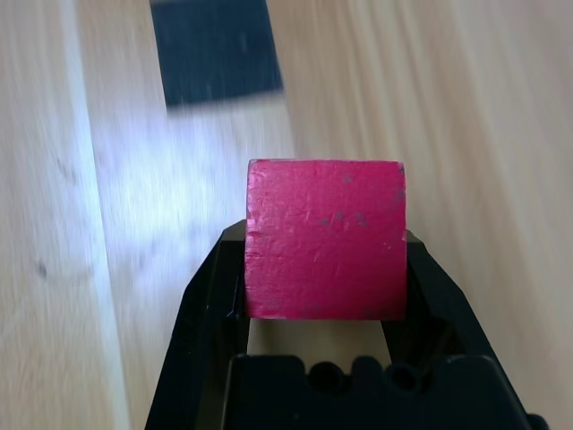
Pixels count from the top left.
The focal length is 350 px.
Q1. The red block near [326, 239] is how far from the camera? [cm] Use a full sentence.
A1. The picture puts the red block near [326, 239] at a depth of 8.9 cm.

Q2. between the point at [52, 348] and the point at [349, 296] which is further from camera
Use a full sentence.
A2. Of the point at [52, 348] and the point at [349, 296], the more distant from the viewpoint is the point at [52, 348].

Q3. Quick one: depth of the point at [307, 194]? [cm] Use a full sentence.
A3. The depth of the point at [307, 194] is 9.0 cm.

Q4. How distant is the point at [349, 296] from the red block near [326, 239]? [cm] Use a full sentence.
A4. The distance from the red block near [326, 239] to the point at [349, 296] is 1.5 cm.

